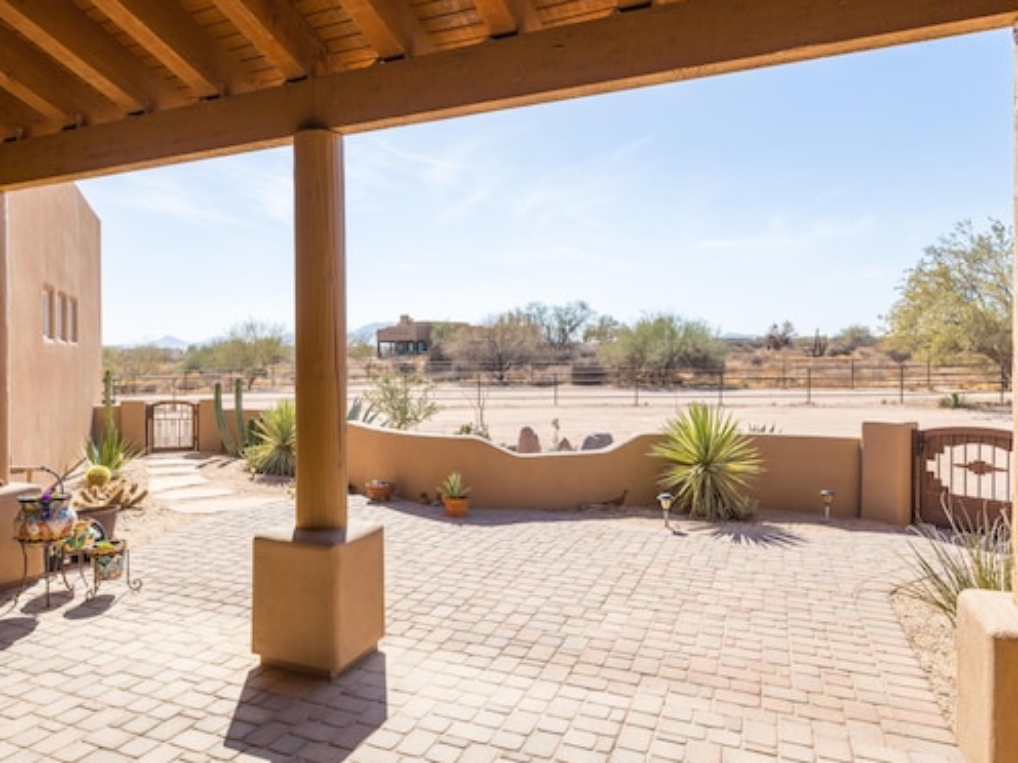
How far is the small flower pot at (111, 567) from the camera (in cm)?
532.8
